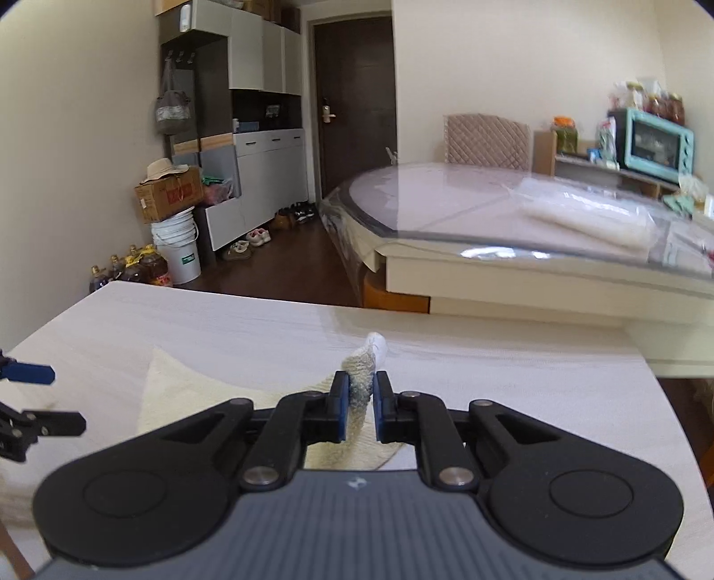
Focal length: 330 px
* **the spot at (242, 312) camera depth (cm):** 38.0
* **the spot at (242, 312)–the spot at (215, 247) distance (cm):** 193.5
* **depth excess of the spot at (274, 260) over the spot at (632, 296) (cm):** 194.7
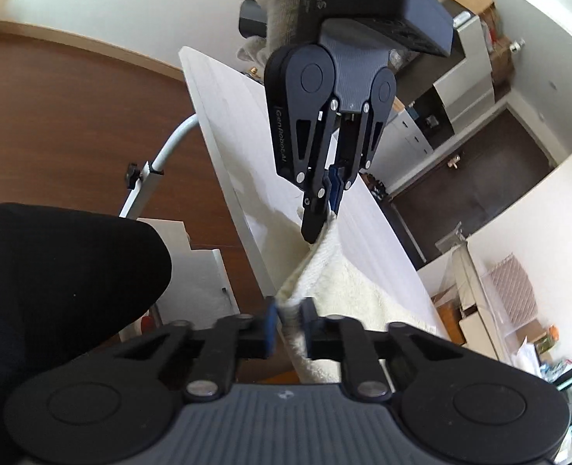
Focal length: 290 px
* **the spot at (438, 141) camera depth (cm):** 294.0
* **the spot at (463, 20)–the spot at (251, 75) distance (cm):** 169.0
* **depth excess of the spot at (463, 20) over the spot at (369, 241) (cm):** 104.1
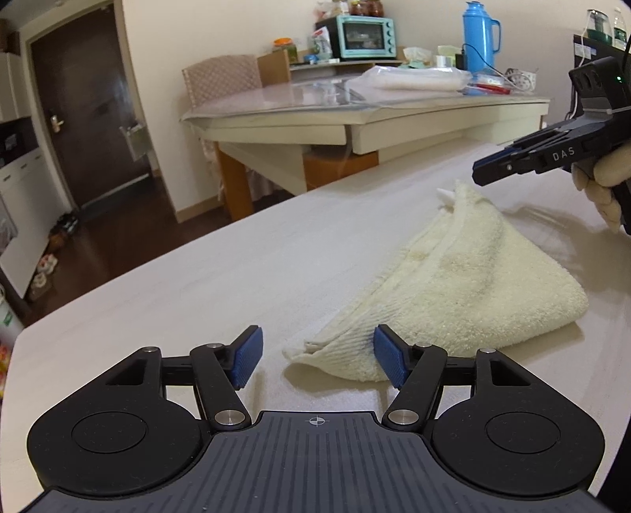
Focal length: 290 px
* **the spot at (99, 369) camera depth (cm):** 17.0
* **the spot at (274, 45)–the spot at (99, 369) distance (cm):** 177.6
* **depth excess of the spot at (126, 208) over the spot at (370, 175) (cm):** 175.3
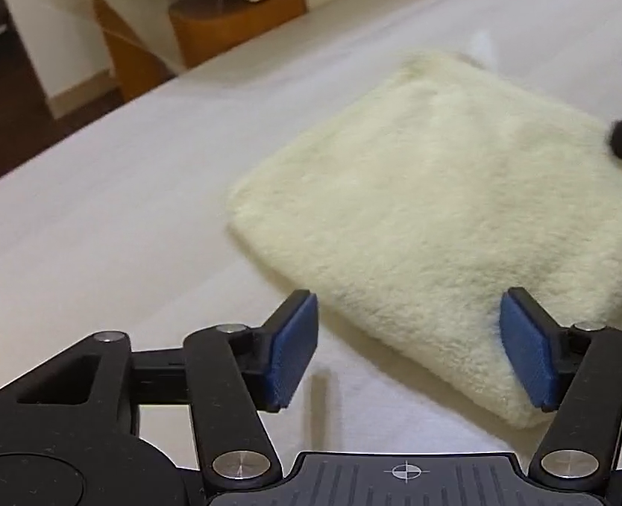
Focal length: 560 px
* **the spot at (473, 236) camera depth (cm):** 17.4
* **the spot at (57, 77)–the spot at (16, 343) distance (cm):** 172.0
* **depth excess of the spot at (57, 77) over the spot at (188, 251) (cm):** 142.5
